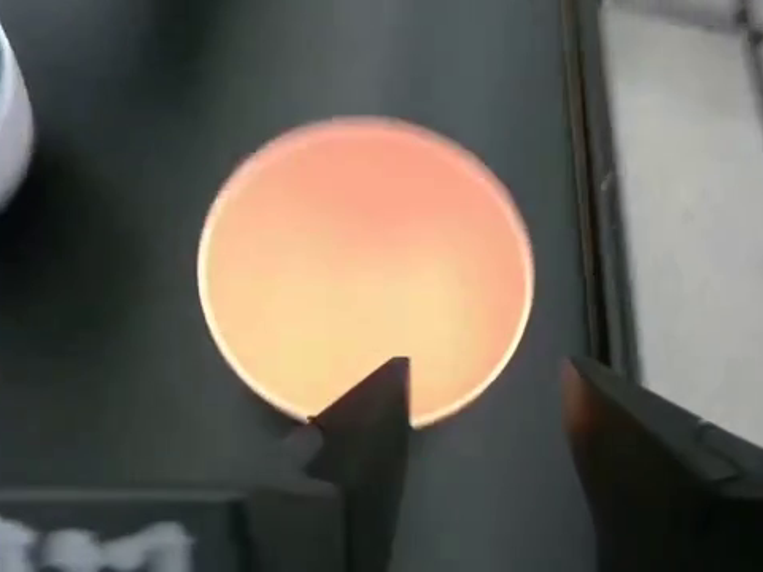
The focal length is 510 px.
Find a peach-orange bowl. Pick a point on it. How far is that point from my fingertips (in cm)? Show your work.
Where the fingertips would meet: at (486, 374), depth ~ 10.9 cm
Peach-orange bowl: at (364, 256), depth ~ 29.9 cm
Ahead = object depth - fingertip depth = 29.9 - 10.9 = 19.0 cm
Right of the fingertips ~ -5.3 cm
Down from the fingertips ~ -3.6 cm
Straight-line distance = sqrt(ahead**2 + right**2 + down**2) = sqrt(19.0**2 + (-5.3)**2 + (-3.6)**2) = 20.1 cm
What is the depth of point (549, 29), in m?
0.413
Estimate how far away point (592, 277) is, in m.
0.336
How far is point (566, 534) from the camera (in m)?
0.282
